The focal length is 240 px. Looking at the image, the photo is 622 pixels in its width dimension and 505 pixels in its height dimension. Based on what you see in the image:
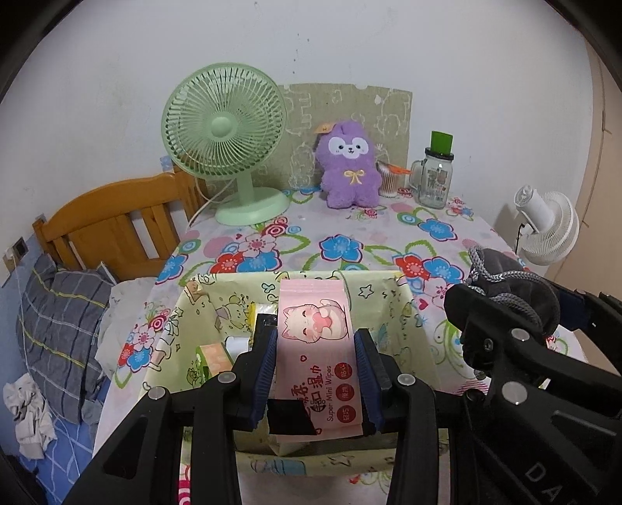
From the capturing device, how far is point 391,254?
0.38 metres

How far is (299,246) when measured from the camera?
0.41 m

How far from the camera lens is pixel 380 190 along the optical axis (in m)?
0.56

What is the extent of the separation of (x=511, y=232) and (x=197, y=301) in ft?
3.63

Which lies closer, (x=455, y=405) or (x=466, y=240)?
(x=455, y=405)

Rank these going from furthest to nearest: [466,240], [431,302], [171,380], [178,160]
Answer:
[466,240], [178,160], [431,302], [171,380]

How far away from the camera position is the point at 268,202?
0.50 m

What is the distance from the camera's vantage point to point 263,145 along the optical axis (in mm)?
363

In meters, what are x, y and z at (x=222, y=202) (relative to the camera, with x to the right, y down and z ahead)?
(-0.212, -0.161, 0.518)

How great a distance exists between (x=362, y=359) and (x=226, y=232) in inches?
16.71

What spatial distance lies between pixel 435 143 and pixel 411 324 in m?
0.47

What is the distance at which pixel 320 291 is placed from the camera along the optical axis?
13.9 centimetres

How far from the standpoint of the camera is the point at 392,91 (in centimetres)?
45.4

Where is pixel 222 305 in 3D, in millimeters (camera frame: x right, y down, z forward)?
(-89, 34, 221)

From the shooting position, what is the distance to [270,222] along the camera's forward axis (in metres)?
0.48

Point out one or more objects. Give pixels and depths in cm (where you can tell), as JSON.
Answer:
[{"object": "flowered tablecloth", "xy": [342, 249], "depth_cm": 39.5}, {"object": "green desk fan", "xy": [229, 140], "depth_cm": 32.6}, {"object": "open yellow-green fabric box", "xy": [393, 307], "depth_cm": 19.9}, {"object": "white fan", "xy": [544, 225]}, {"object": "purple plush toy", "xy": [349, 171], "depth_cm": 47.4}, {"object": "green lid", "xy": [442, 142], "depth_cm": 42.0}]

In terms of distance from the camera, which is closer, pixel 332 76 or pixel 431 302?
pixel 431 302

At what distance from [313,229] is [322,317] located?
1.102ft
